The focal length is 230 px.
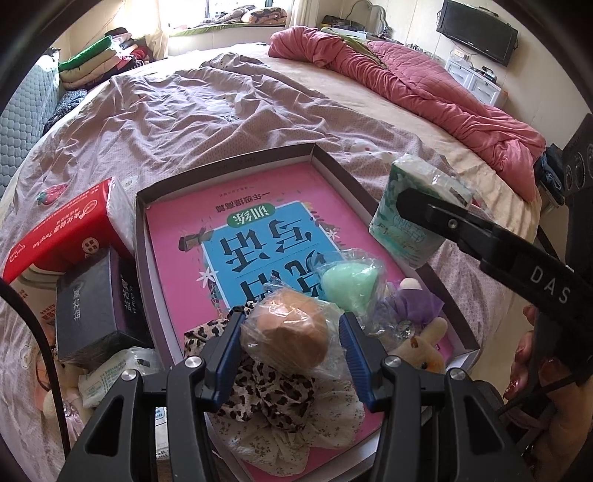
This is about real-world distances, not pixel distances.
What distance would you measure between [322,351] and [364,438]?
103mm

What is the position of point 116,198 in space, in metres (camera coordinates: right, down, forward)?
(-0.153, -0.052, 0.147)

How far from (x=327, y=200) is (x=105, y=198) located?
22.5 centimetres

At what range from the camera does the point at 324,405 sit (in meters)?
0.122

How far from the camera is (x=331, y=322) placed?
4.66 inches

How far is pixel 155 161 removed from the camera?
27.0 cm

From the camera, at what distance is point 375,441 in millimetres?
124

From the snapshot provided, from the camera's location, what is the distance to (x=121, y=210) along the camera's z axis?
152mm

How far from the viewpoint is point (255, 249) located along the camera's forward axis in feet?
0.676

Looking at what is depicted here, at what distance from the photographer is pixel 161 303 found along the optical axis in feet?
0.537

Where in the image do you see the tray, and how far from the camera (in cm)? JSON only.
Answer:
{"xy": [229, 168], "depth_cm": 23.7}

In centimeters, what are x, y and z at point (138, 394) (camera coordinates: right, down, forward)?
(-5.3, 4.6, 5.4)

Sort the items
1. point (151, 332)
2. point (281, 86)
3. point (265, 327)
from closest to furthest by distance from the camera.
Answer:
point (265, 327) → point (151, 332) → point (281, 86)

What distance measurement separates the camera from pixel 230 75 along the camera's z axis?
0.437 m

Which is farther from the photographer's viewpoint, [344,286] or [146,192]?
[146,192]

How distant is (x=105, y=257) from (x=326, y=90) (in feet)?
2.169

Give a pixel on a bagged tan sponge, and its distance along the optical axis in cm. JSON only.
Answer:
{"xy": [284, 336], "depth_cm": 10.3}

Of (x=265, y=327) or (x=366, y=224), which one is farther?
(x=366, y=224)

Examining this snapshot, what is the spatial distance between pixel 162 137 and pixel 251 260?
1.036 feet
